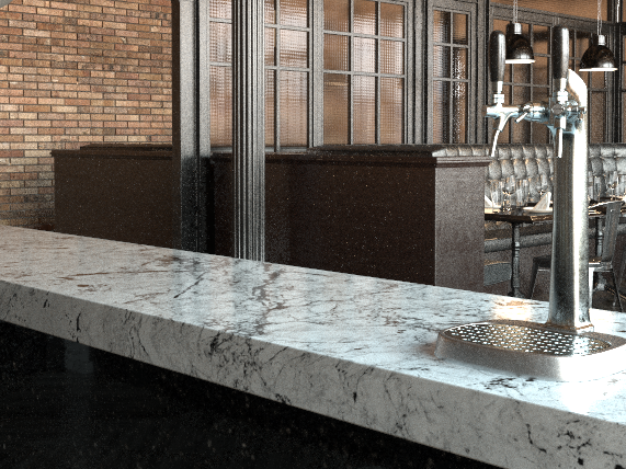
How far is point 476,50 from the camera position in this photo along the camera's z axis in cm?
860

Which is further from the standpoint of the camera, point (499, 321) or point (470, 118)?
point (470, 118)

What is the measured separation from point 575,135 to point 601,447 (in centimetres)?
55

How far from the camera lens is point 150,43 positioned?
1019 centimetres

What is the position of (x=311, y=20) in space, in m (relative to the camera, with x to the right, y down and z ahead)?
(-0.01, -1.61, 7.23)

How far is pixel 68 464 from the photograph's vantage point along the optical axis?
2664 millimetres

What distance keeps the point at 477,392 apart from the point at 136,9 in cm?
926

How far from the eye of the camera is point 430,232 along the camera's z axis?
205 inches

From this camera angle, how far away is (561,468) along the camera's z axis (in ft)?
4.21

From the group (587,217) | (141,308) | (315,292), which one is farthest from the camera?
(315,292)

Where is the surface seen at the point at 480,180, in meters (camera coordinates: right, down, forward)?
(0.94, -0.30, 5.42)

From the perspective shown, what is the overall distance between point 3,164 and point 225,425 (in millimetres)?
7647

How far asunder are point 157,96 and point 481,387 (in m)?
9.25

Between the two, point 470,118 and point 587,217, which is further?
point 470,118

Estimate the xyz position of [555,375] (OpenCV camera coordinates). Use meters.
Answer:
(0.35, 0.20, 1.42)

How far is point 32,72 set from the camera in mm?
9308

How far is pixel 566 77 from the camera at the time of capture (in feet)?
4.81

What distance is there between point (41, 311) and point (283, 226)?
150 inches

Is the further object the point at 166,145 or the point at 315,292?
the point at 166,145

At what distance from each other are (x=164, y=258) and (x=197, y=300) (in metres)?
0.78

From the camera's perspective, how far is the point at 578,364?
1.42 meters

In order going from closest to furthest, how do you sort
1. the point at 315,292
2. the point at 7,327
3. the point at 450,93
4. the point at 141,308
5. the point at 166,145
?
1. the point at 141,308
2. the point at 315,292
3. the point at 7,327
4. the point at 166,145
5. the point at 450,93

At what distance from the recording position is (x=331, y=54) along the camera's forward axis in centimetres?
742
